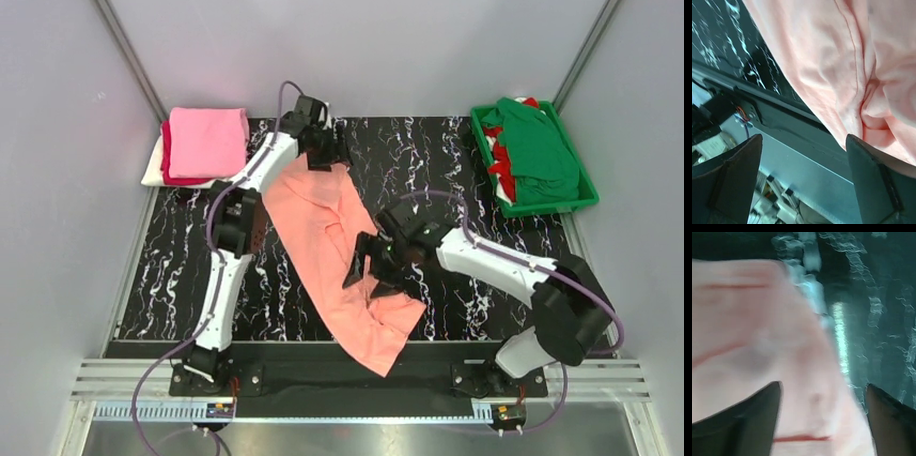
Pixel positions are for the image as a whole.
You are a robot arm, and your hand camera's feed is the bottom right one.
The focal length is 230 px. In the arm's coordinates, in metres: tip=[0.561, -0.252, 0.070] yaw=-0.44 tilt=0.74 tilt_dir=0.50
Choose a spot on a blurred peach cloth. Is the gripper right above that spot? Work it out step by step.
Blurred peach cloth: at (725, 332)
Spot straight below the gripper: (796, 365)
Gap right in the picture ≈ -0.052 m
Gap up in the picture ≈ 0.033 m
Picture right, in the arm's axes = (cos(yaw), sin(yaw)) = (cos(-0.44), sin(-0.44)) = (0.905, -0.426)
Picture up, in the arm's axes = (-sin(yaw), cos(yaw)) = (0.426, 0.905)
Move = gap right × picture right + gap up × picture up = -0.052 × (0.905, -0.426) + 0.033 × (0.426, 0.905) = (-0.033, 0.052) m
Target = tip + move = (0.561, -0.252) + (-0.033, 0.052) = (0.528, -0.200) m
Distance to move = √((-0.033)² + 0.052²) = 0.062 m
Lined up (within 0.02 m)? 0.062 ≥ 0.02, so no
